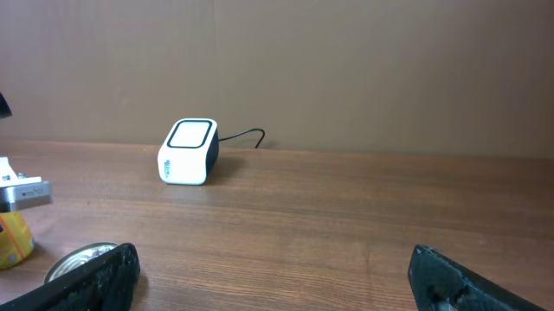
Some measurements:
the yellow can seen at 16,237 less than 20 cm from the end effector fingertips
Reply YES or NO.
NO
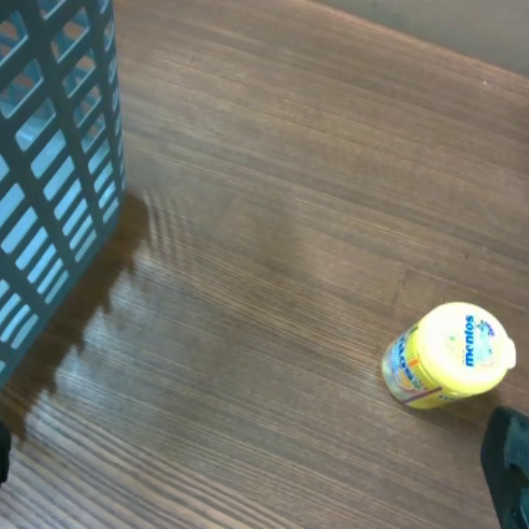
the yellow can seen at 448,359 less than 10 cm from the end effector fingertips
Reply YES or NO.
NO
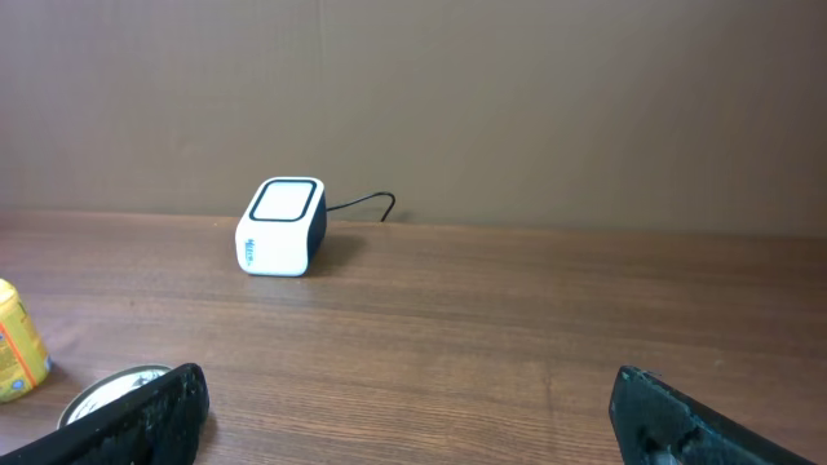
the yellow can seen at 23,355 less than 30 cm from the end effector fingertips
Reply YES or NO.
NO
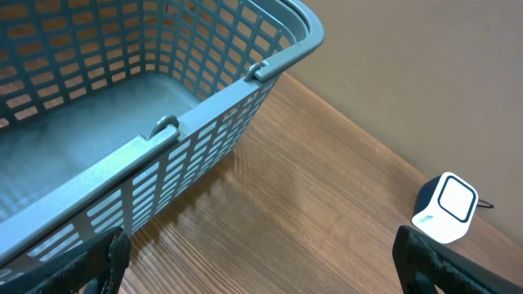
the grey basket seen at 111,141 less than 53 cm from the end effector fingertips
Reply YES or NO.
YES
